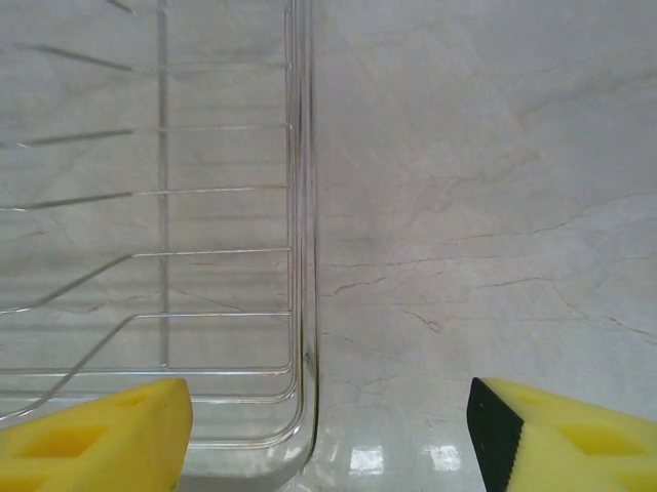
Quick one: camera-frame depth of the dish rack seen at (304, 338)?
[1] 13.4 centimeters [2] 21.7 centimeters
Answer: 2
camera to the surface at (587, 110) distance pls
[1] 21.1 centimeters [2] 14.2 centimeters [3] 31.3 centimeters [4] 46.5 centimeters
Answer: 1
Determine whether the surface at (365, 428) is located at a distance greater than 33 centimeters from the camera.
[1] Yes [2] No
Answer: 2
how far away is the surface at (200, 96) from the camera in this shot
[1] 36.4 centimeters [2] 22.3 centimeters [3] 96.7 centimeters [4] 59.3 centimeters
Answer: 2
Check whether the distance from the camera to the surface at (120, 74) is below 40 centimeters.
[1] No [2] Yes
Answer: 2
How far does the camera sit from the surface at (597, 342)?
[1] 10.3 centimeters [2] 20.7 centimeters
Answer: 2
